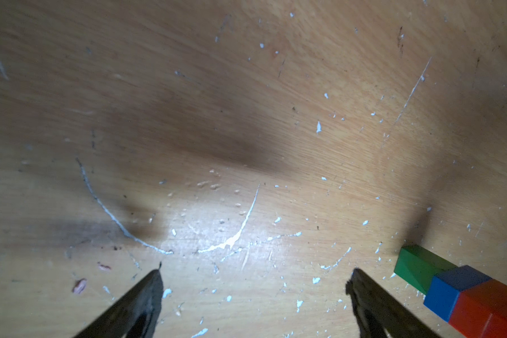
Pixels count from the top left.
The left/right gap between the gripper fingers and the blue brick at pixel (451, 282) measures 18 centimeters right.
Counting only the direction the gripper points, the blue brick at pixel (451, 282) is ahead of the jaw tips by 5 centimeters.
